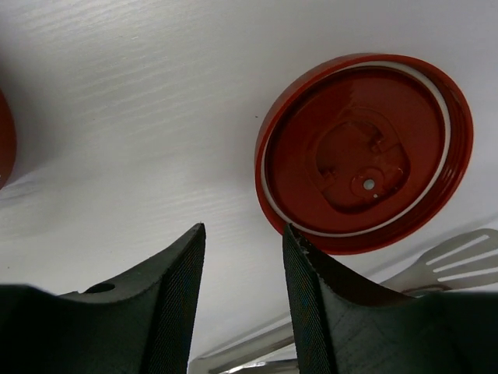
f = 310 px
estimated width of the red lid at (366, 140): 11.9 cm
